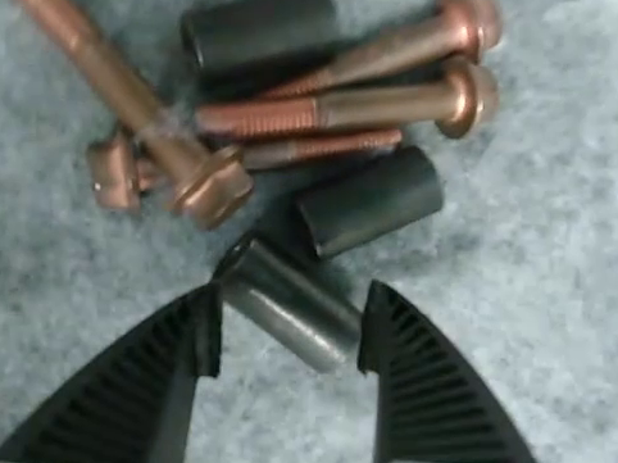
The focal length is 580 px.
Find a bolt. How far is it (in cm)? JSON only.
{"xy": [212, 185], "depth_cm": 11.3}
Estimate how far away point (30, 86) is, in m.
0.13
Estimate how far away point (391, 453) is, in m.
0.08
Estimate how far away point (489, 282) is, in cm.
14.8
